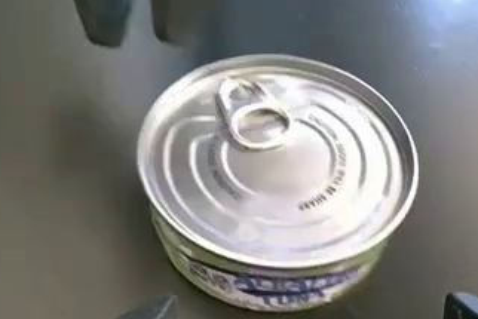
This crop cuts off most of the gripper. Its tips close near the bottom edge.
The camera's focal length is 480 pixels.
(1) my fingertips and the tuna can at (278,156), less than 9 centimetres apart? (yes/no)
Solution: yes
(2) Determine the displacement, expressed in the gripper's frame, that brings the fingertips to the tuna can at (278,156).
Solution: 0.9 centimetres to the left / 2.7 centimetres up / 4.1 centimetres forward
